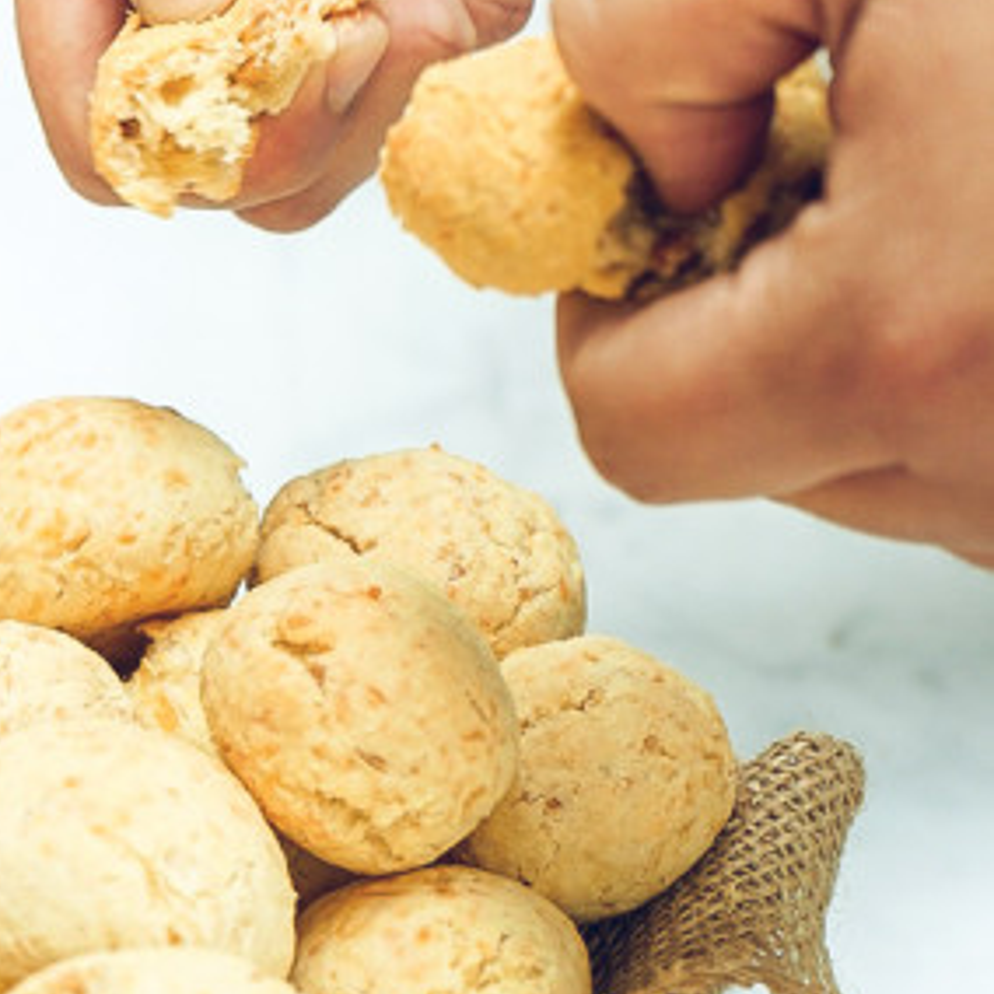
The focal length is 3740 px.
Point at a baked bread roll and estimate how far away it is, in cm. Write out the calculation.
Pixel: (575, 180)
Endpoints: (383, 162), (810, 201)
Apparent size = √((810 - 383)² + (201 - 162)²) = 429 px
Actual size ≈ 5.2 cm
Distance = focal length · actual size / apparent size = 3740 · 5.2 / 429 = 45.3 cm
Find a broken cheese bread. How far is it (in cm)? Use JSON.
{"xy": [229, 61], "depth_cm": 54.4}
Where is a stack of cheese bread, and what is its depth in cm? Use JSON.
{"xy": [78, 936], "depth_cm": 47.1}
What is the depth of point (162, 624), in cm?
56.4
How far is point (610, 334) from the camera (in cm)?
46.1
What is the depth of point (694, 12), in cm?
43.3
